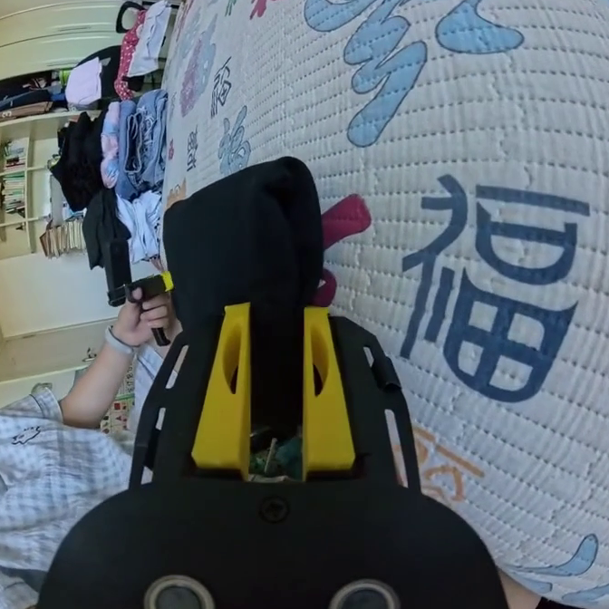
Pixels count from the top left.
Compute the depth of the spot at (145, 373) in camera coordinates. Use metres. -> 0.385
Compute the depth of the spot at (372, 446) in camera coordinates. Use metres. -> 0.062
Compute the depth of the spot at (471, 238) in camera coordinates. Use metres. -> 0.085
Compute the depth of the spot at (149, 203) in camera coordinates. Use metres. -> 0.529
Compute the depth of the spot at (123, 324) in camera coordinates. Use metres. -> 0.354
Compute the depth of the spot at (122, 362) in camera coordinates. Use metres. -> 0.377
